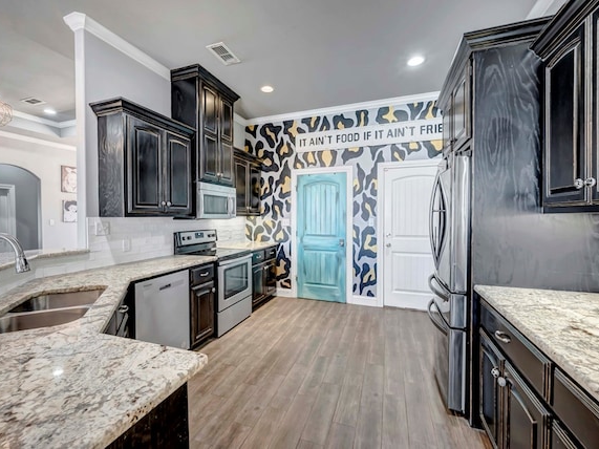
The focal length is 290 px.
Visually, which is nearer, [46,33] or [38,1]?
[38,1]

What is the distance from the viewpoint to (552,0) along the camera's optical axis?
215cm

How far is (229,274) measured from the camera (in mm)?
3327

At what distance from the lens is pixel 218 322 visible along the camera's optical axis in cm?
314

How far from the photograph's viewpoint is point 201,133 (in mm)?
3164

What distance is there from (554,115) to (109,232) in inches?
130

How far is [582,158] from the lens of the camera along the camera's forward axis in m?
1.38

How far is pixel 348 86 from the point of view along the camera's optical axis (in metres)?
3.71

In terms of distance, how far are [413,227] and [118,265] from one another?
3.63 m

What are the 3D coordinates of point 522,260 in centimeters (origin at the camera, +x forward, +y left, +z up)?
(180, -133, -22)

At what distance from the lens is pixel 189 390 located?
2.18 meters

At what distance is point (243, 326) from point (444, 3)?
143 inches

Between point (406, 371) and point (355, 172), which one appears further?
point (355, 172)

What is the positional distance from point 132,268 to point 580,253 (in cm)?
314

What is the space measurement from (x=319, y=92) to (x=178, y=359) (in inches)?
148

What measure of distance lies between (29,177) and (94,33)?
5.06 meters

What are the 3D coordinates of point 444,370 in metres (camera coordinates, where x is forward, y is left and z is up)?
(2.11, -1.02, -1.04)

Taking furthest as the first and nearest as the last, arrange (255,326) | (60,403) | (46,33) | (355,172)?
(355,172), (255,326), (46,33), (60,403)

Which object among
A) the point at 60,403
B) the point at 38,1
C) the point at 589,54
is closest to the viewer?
the point at 60,403

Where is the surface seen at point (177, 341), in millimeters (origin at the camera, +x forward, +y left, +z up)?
(2552, 1090, -1045)

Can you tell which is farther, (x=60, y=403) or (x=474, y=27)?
(x=474, y=27)

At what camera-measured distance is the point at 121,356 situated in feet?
2.87

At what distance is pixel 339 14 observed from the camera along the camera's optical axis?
7.76ft
